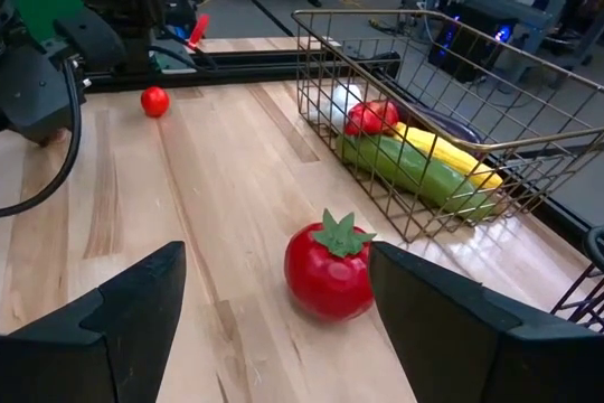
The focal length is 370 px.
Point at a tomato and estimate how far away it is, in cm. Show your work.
Position in the image: (324, 268)
Edges: (328, 320), (329, 215)
Apparent size = sqrt((329 - 328)^2 + (320 - 215)^2) = 105 px
Actual size ≈ 6.9 cm
Depth = focal length * actual size / apparent size = 370 * 6.9 / 105 = 24.3 cm
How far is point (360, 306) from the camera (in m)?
0.231
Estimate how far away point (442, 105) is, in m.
0.507
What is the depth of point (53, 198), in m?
0.329
